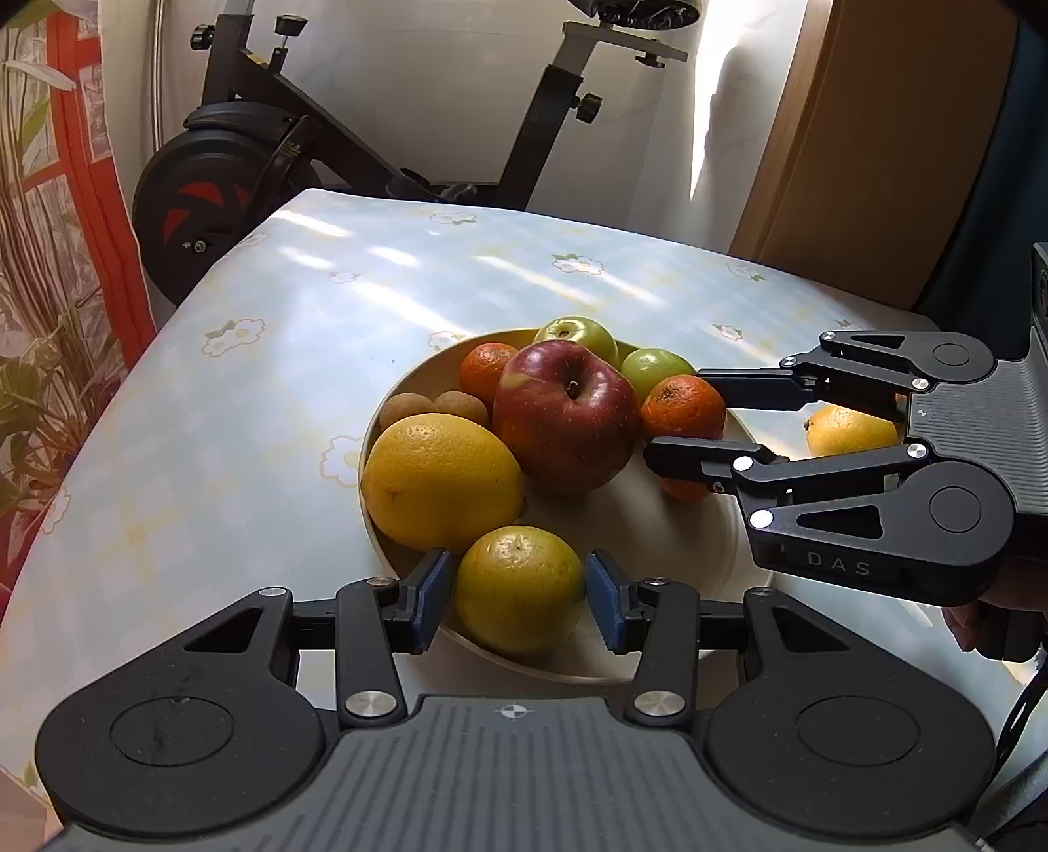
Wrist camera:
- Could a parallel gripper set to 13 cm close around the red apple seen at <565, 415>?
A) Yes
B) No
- A
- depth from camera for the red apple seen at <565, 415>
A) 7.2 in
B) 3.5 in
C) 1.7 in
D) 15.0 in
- A
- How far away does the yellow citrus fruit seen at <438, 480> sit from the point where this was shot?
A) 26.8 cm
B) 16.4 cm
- B
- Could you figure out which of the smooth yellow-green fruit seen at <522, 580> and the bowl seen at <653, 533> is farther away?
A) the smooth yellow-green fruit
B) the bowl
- B
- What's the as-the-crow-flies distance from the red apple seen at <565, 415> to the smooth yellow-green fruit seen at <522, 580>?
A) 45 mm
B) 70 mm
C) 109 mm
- B
